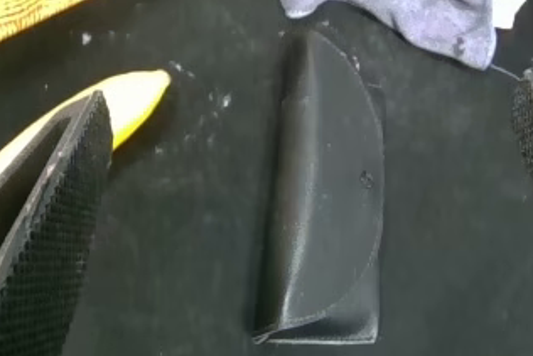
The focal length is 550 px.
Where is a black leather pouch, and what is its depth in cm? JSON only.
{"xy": [317, 307], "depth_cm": 26.3}
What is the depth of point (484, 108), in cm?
39.5
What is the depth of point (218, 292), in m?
0.28
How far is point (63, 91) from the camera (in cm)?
30.5
